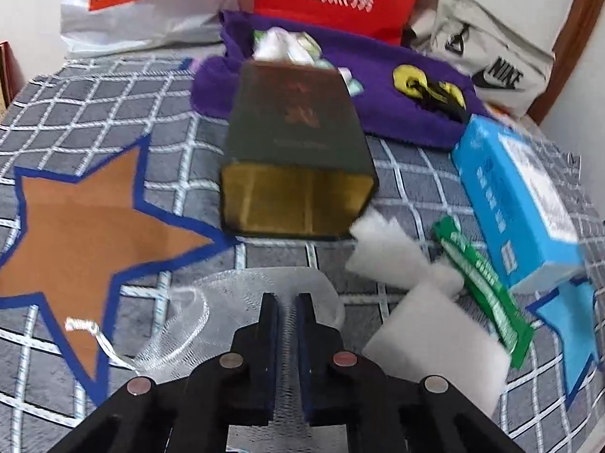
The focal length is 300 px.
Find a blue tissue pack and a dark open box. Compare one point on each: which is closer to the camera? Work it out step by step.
Blue tissue pack: pixel (516, 201), depth ~ 17.3 cm
Dark open box: pixel (297, 162), depth ~ 13.3 cm
Comparison: 13.3 < 17.3
Closer: dark open box
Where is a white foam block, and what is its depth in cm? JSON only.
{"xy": [439, 343], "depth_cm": 12.4}
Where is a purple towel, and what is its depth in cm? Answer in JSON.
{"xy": [386, 95], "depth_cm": 31.0}
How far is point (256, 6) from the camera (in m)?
0.327
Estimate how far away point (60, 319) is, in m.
0.125
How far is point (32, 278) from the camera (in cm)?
13.2
